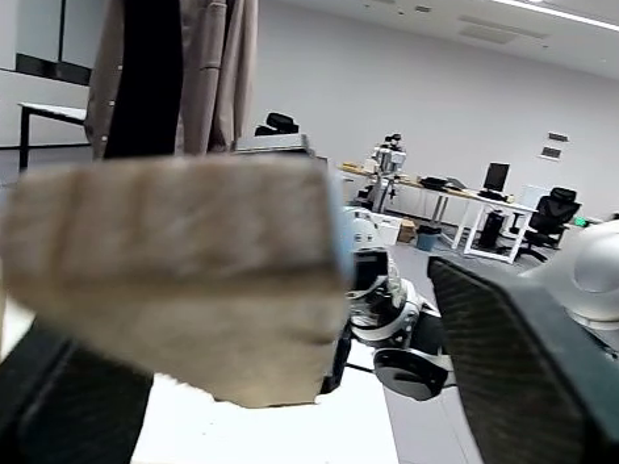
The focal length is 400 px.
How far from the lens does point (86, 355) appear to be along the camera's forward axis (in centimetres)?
5.9

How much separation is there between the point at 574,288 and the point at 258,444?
12.60 inches

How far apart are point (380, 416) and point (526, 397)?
48.1cm

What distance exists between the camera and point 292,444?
41.5 cm

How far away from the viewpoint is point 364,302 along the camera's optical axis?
32.7 centimetres

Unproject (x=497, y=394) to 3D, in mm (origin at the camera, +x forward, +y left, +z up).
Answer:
(70, -32, -28)

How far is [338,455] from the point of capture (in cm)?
41.6

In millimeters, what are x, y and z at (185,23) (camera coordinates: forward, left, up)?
(1000, 311, 525)

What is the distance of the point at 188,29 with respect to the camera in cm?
100.4

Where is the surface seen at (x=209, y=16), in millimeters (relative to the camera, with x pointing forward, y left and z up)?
(990, 249, 534)

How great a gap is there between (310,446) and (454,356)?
1.271ft

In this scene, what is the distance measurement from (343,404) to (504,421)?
46.6cm

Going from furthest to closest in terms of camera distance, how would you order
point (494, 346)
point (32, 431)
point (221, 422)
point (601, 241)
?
point (221, 422), point (601, 241), point (494, 346), point (32, 431)

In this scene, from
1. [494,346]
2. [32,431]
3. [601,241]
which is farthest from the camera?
[601,241]

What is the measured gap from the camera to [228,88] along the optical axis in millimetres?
1049

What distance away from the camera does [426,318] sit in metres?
0.358

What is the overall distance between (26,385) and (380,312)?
0.304 metres

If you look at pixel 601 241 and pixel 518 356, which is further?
pixel 601 241

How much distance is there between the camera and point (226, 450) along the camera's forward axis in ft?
1.271

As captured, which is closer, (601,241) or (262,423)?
(601,241)

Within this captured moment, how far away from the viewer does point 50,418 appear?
0.051 m
